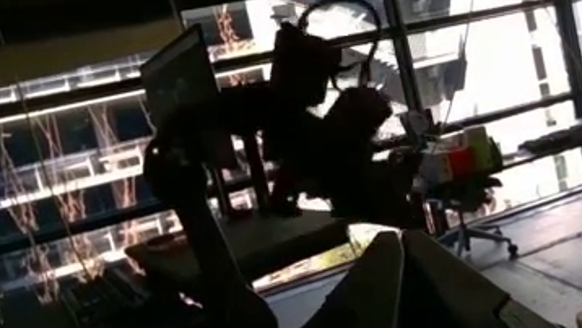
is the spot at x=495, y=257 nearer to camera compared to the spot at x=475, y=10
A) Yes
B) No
A)
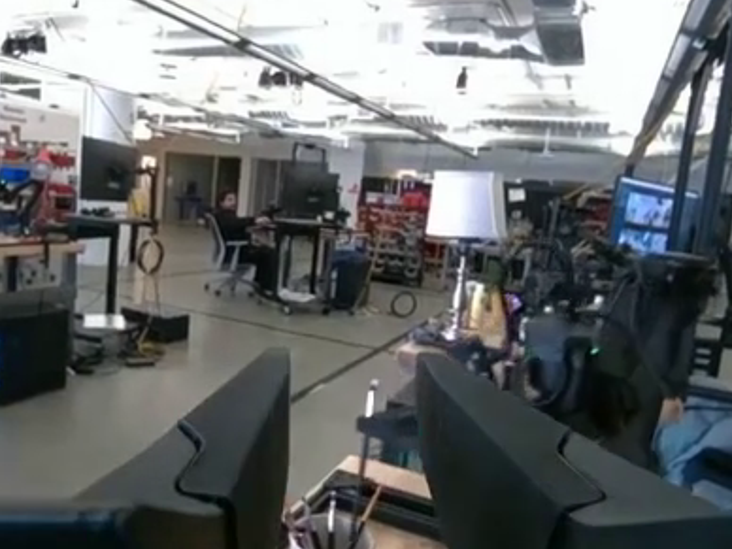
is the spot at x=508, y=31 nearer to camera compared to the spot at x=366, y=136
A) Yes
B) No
A)
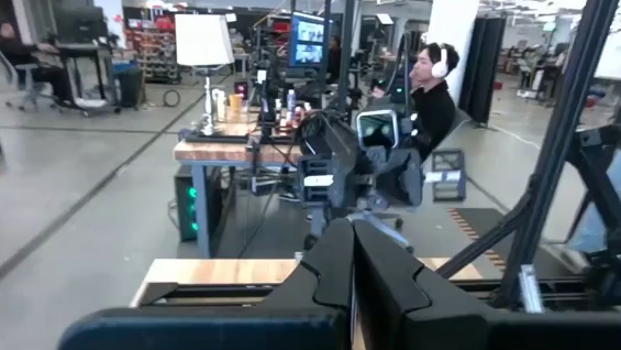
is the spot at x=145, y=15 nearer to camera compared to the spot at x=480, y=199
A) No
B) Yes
A)
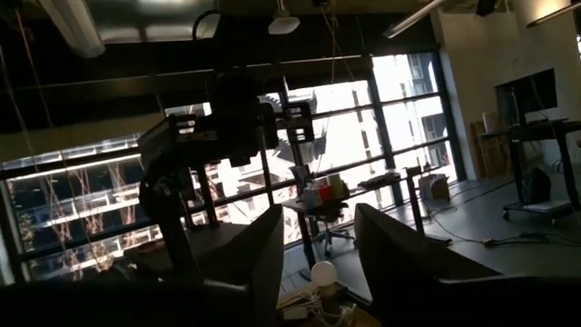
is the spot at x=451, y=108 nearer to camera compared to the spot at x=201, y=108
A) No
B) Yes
A)
